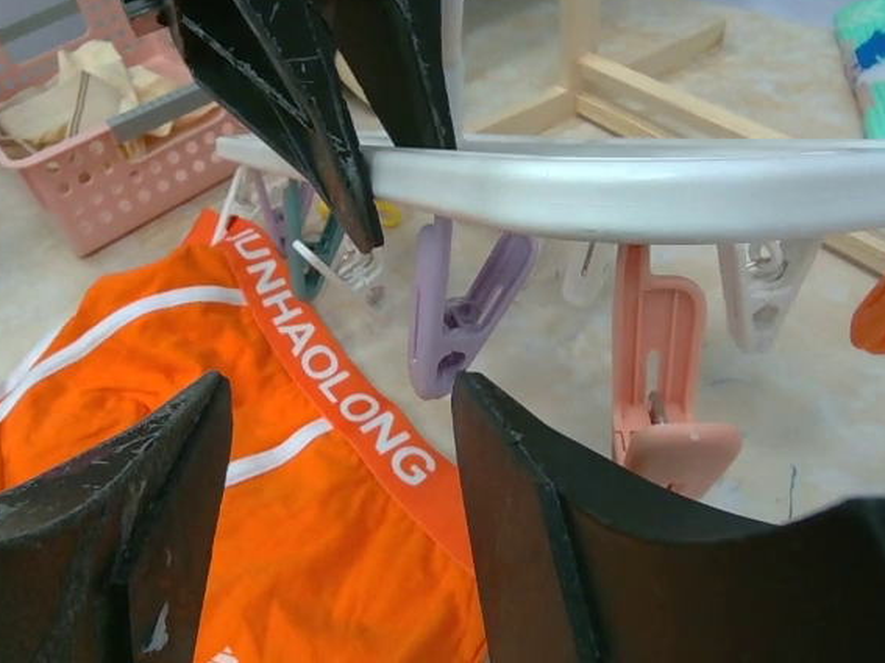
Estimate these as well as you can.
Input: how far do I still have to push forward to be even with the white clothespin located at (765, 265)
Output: 2.5in.
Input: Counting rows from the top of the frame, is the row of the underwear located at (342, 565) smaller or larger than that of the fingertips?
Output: Larger.
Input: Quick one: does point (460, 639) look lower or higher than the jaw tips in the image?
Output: Lower.
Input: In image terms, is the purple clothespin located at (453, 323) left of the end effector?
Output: No.
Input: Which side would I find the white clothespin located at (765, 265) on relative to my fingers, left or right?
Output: Right.
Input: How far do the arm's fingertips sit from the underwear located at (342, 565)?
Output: 5.7in.
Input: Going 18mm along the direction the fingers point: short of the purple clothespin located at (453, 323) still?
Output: Yes.
